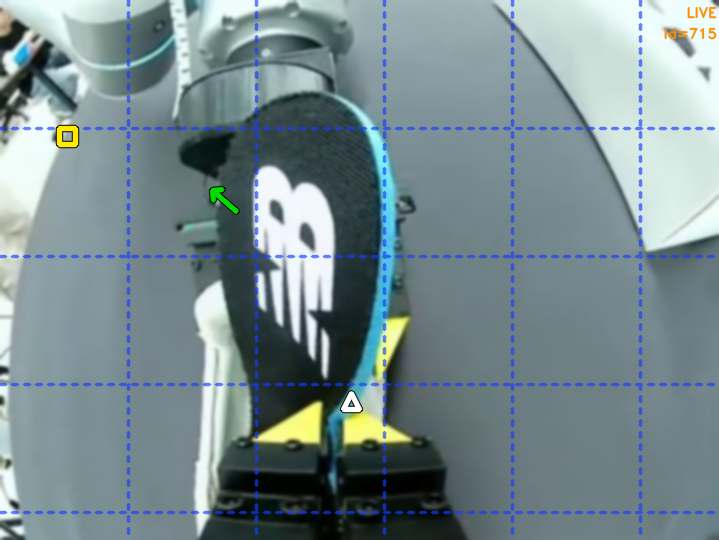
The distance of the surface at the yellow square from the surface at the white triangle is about 59.8 centimeters.
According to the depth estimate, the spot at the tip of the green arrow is 28.7 centimeters from the camera.
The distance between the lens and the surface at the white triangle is 10.0 centimeters.
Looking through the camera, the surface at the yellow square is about 38.7 centimeters away.
